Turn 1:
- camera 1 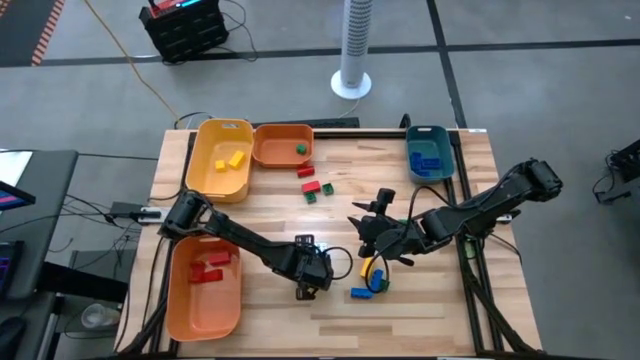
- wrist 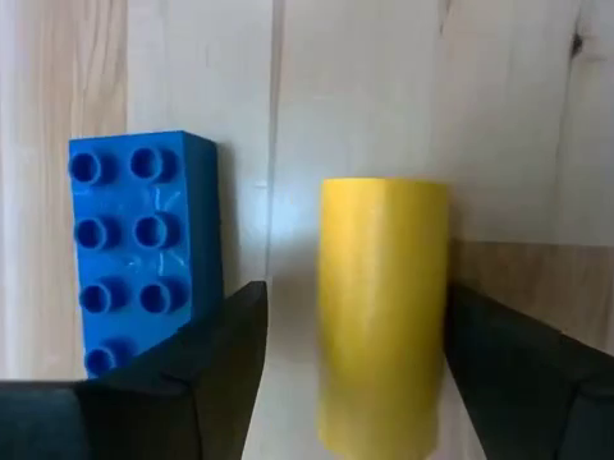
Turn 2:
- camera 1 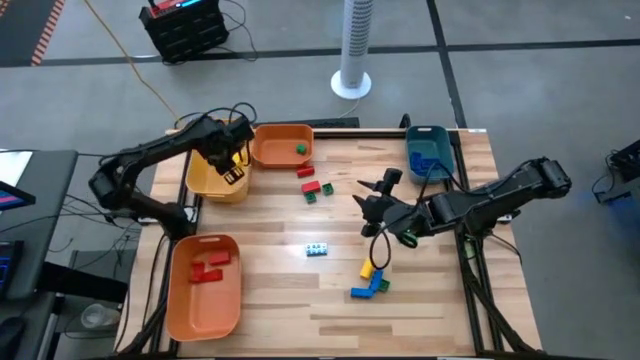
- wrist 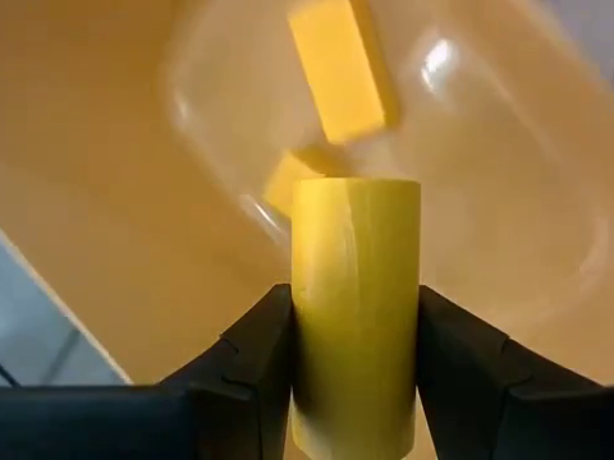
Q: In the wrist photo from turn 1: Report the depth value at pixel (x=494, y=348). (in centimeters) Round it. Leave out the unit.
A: 8
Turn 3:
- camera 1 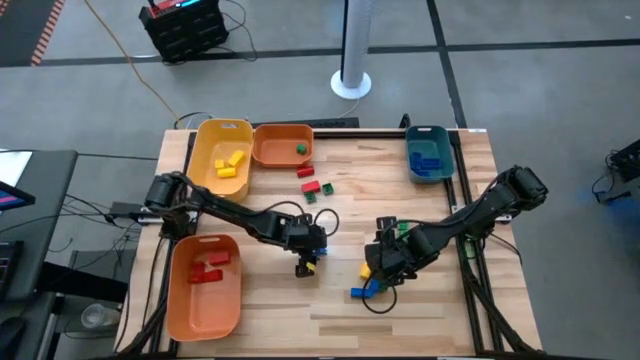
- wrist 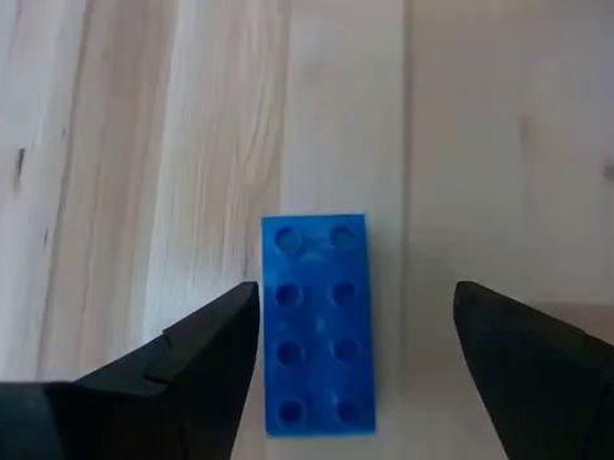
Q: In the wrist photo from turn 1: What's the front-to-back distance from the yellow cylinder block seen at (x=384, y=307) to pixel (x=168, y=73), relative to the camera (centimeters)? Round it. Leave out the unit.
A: 3
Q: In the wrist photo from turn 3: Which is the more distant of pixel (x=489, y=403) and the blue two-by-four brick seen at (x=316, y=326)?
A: blue two-by-four brick seen at (x=316, y=326)
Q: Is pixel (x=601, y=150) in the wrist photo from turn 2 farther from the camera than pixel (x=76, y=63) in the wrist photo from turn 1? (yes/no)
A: Yes.
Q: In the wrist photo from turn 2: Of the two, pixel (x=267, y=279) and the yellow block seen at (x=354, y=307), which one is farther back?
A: pixel (x=267, y=279)
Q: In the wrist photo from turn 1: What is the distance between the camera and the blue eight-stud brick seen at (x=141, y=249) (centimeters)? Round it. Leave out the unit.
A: 10
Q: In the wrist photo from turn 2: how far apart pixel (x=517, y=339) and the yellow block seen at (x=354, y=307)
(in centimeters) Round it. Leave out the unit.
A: 17
